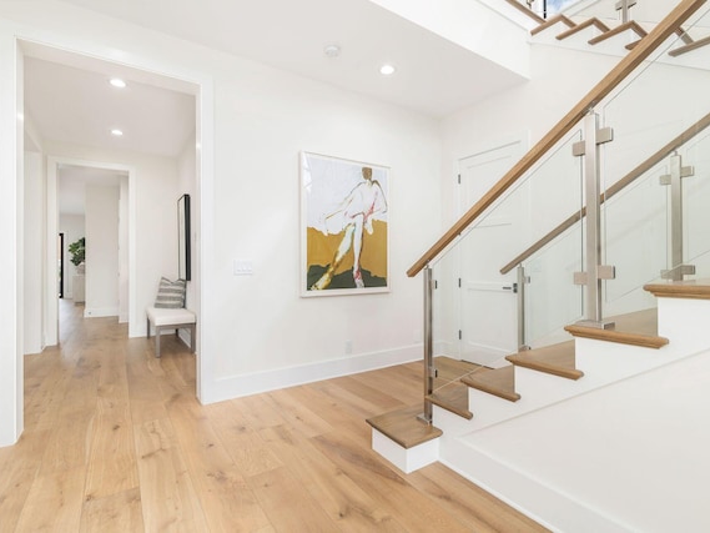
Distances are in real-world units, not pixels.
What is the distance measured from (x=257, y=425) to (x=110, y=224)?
22.9 ft

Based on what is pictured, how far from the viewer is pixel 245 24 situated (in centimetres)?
266

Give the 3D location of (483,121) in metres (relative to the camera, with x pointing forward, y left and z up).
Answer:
(3.88, -1.37, 1.54)

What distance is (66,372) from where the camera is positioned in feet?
12.3

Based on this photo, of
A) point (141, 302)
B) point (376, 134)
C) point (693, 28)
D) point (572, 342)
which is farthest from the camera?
point (141, 302)

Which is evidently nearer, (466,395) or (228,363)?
(466,395)

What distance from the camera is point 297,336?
3388 mm

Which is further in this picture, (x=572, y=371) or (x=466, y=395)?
(x=466, y=395)

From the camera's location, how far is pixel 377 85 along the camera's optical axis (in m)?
3.57

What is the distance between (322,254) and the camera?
11.5 ft

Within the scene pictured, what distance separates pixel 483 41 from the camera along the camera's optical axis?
3.11 metres

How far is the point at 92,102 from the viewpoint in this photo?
3759 mm

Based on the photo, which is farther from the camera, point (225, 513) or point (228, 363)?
point (228, 363)

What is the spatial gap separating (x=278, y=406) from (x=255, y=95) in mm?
2600

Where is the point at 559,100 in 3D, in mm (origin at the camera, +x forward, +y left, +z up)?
(3240, -1830, 1483)

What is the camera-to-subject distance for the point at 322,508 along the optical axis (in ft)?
5.51

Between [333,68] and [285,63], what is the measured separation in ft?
1.39

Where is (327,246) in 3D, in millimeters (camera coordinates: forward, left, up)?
(3525, 261, 192)

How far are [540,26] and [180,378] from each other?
4724 mm

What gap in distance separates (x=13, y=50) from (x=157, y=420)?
2.53 metres

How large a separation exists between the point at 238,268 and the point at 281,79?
5.73 feet

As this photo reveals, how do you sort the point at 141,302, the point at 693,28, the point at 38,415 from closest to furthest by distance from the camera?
the point at 693,28, the point at 38,415, the point at 141,302

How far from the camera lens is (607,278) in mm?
1512
